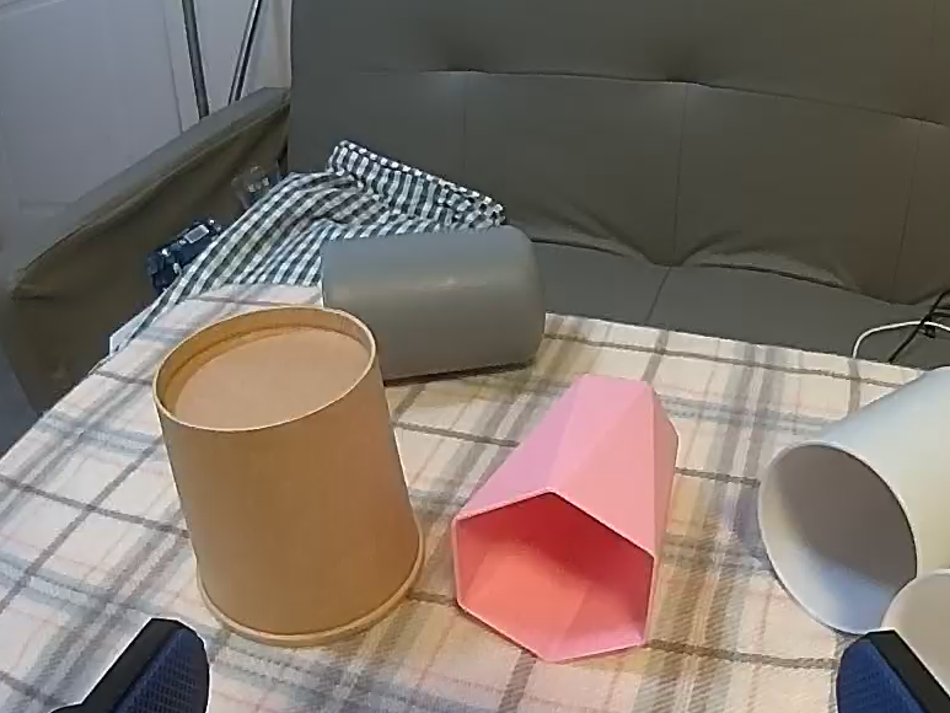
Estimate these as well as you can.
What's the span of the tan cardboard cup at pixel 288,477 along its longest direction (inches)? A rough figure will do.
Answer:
5
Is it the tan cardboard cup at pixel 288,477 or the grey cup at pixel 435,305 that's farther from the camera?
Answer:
grey cup
